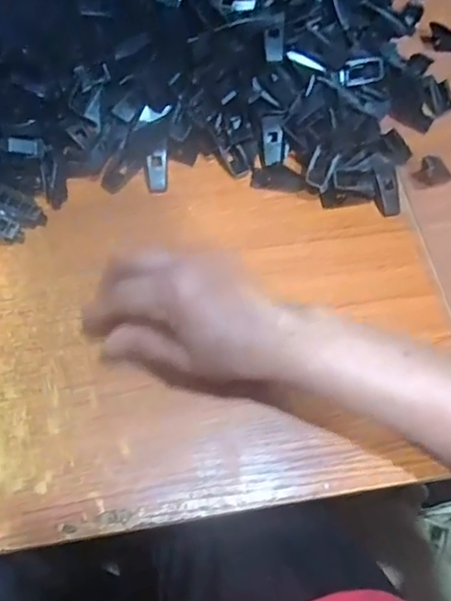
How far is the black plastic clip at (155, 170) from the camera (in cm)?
43.8
